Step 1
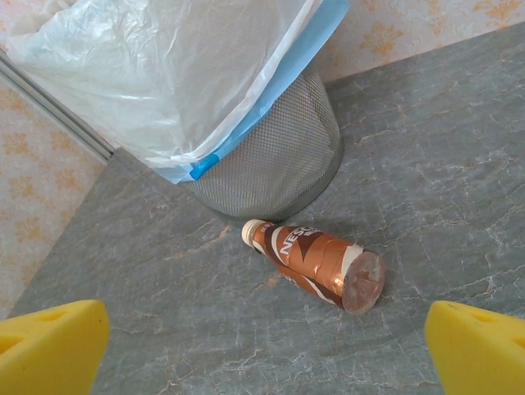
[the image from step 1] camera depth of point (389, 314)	27 centimetres
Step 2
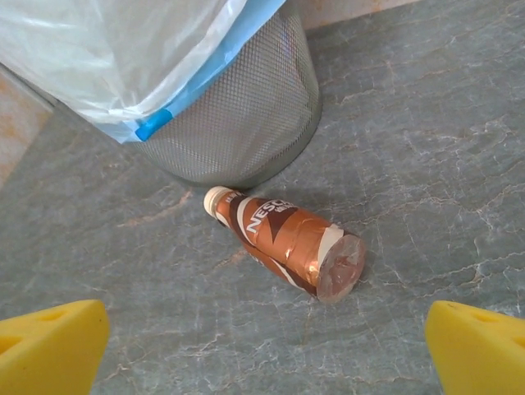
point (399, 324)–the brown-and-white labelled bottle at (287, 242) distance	10 centimetres
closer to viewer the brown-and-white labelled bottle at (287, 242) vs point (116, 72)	point (116, 72)
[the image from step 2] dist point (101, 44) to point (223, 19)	7 centimetres
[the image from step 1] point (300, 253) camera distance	28 centimetres
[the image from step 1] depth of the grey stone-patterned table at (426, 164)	34 centimetres
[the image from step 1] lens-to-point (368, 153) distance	39 centimetres
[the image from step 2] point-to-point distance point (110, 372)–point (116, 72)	27 centimetres
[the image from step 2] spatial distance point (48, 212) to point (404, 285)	50 centimetres
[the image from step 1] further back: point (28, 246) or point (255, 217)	point (28, 246)
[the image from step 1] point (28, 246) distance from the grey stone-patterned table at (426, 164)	79 centimetres
